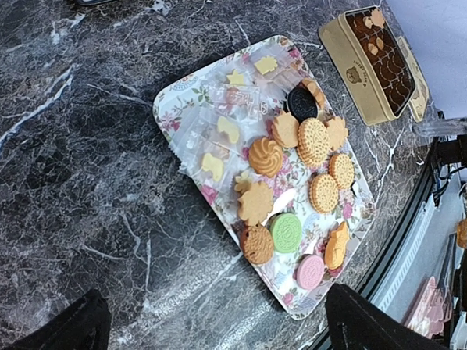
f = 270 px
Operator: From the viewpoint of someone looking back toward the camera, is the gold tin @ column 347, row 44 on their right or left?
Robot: Left.
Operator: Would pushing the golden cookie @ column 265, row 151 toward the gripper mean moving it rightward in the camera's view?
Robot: No.
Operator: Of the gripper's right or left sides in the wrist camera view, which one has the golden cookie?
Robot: Right.
